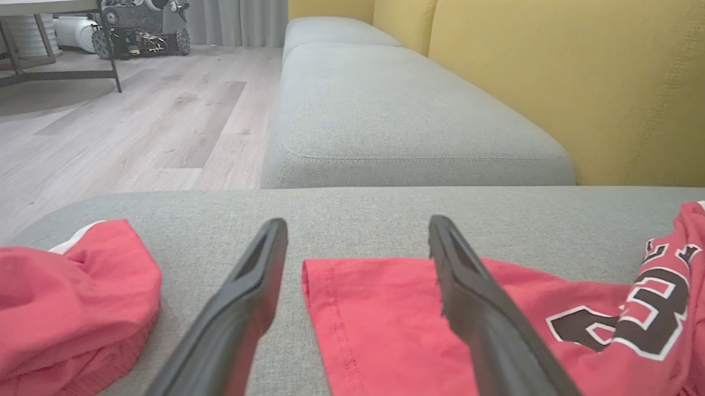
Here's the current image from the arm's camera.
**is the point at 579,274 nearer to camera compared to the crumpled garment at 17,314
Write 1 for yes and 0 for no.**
0

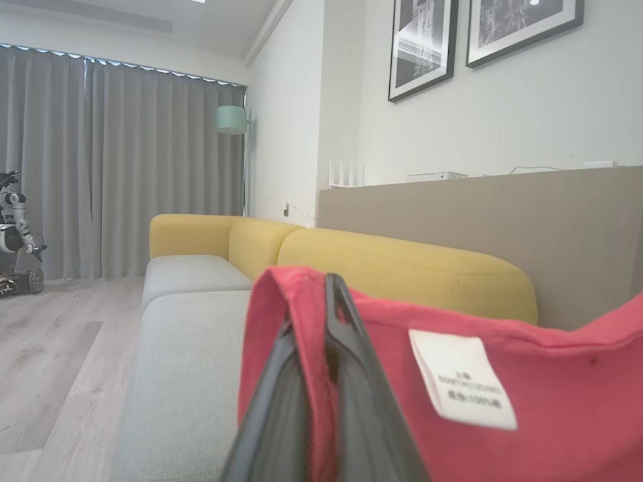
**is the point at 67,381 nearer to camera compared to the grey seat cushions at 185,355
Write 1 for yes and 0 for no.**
0

